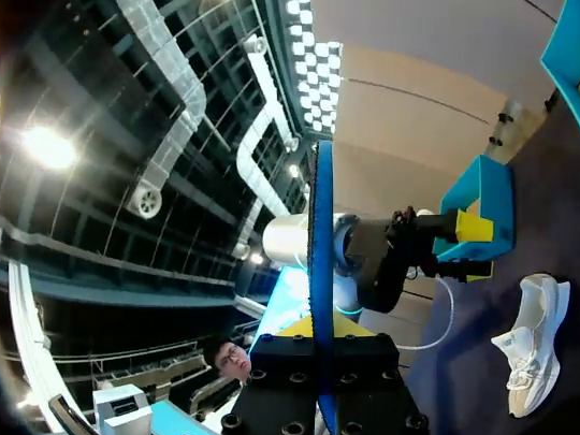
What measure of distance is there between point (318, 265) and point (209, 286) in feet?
22.121

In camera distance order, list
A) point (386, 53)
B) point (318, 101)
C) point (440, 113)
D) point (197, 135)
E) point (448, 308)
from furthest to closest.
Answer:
point (318, 101) → point (197, 135) → point (440, 113) → point (386, 53) → point (448, 308)

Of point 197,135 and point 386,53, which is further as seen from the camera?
point 197,135

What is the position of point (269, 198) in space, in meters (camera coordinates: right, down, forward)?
(-0.601, -0.549, 6.425)

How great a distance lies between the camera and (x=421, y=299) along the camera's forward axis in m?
1.856

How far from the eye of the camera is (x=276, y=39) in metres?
4.767

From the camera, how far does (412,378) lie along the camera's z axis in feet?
2.346

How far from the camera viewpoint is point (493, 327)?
36.7 cm

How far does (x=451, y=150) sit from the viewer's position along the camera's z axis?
1.973 metres

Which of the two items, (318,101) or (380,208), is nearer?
(380,208)

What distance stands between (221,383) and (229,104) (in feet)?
25.552

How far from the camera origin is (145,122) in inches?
138.84

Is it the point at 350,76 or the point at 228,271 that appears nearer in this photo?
the point at 350,76

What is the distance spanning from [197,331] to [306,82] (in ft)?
25.678

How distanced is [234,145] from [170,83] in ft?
8.787

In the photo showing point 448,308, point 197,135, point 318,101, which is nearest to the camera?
point 448,308

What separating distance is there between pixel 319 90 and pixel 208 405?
32.002 ft

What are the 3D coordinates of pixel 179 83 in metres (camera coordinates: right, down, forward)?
(-2.173, -2.509, 3.359)

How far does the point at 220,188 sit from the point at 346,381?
237.04 inches

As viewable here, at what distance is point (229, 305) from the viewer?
249.89 inches

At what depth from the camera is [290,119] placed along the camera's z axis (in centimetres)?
667.2

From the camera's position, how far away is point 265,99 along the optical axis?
18.336 feet

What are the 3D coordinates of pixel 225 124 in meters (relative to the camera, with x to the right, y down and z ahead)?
(-1.769, -2.439, 5.443)
